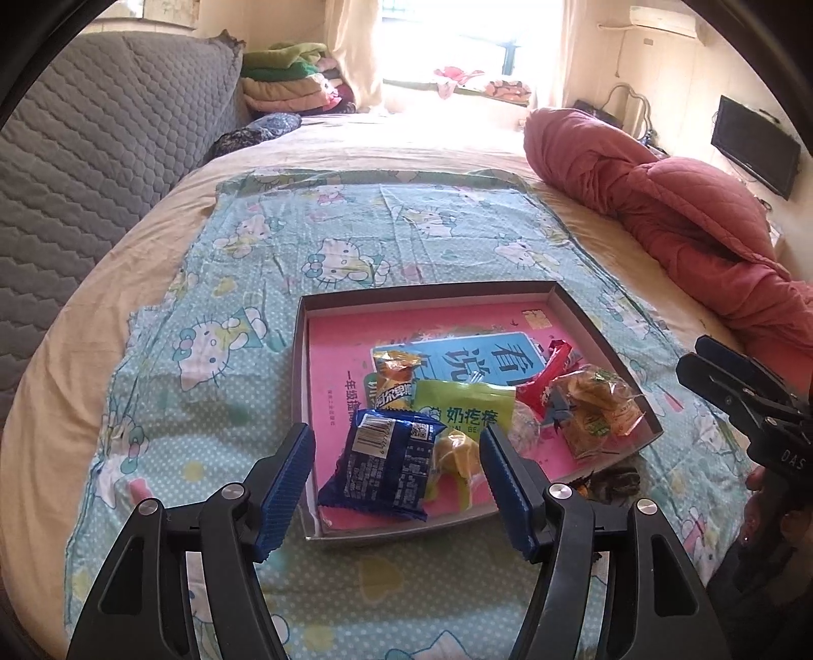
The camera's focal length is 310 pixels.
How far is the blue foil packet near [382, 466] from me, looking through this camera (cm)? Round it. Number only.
18
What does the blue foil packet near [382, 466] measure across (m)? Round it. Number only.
0.05
